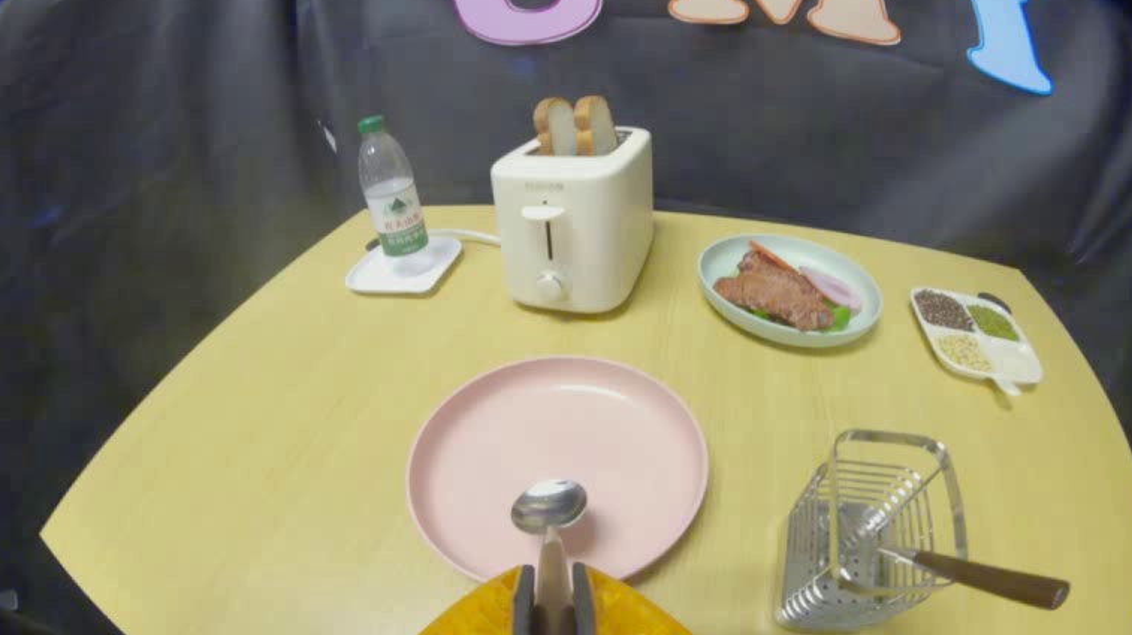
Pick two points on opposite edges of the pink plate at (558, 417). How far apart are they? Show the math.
Real span: about 20.9 cm
Edge pixels: (408, 469), (706, 466)
Span in pixels = sqrt((706 - 408)^2 + (469 - 466)^2) = 298 px
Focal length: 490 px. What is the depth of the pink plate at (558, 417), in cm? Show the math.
Distance from the camera = focal length * real span / span in pixels = 490 * 20.9 / 298 = 34.4 cm
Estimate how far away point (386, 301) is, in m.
0.543
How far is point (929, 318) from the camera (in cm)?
41.7
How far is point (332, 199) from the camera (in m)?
0.844
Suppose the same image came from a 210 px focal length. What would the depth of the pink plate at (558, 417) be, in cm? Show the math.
Distance from the camera = focal length * real span / span in pixels = 210 * 20.9 / 298 = 14.7 cm
